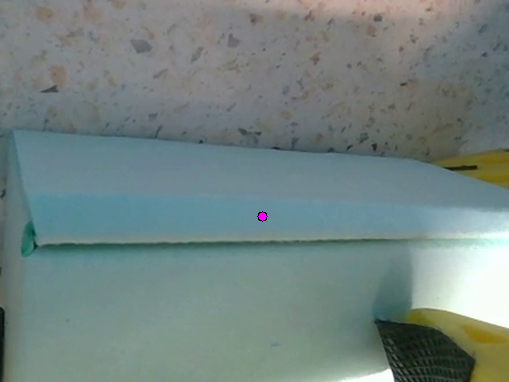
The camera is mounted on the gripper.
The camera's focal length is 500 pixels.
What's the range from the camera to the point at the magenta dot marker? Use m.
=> 0.08
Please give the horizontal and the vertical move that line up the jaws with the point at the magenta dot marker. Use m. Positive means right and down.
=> (+0.01, -0.03)
